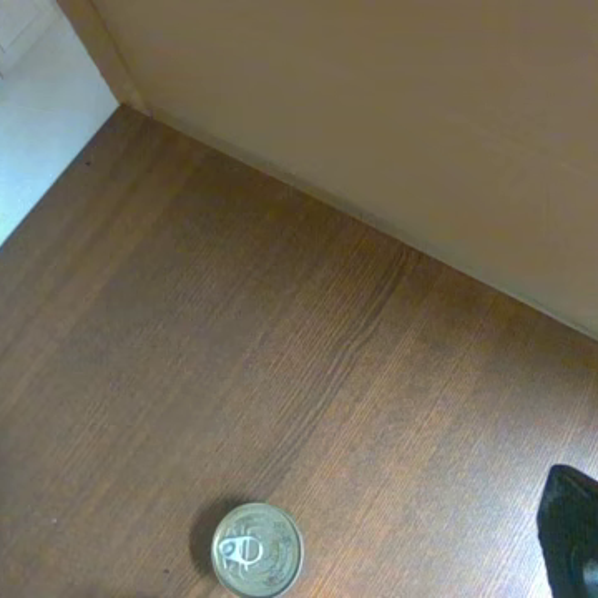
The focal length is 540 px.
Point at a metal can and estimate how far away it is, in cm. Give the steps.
Position in the image: (256, 550)
Opposite edges: (211, 550), (303, 550)
Span in the image = 303 - 211 = 92 px
Real span: about 7.6 cm
Distance from the camera = focal length * real span / span in the image = 540 * 7.6 / 92 = 44.6 cm
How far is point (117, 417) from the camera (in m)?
0.54
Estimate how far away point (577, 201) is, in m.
0.37
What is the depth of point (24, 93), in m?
0.55
